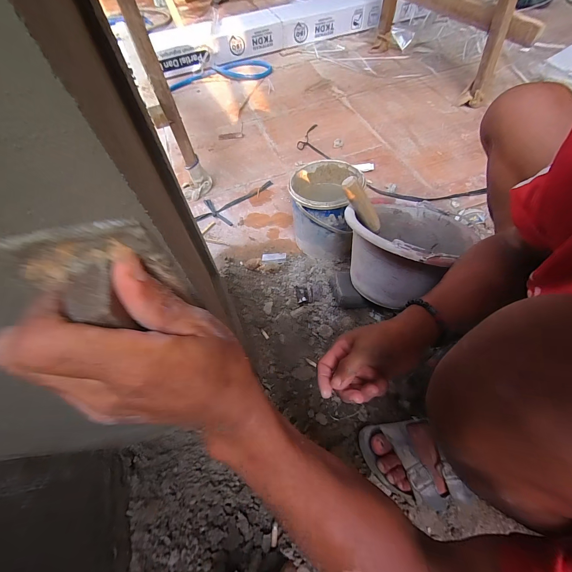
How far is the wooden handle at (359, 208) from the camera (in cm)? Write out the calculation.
Endpoints: (347, 177), (376, 233)
Actual size ≈ 12.5 cm
Size in pixels = √((376 − 347)² + (233 − 177)²) = 63 px
Focal length ≈ 270 px
Depth = focal length × actual size / size in pixels = 270 × 12.5 / 63 = 53.6 cm
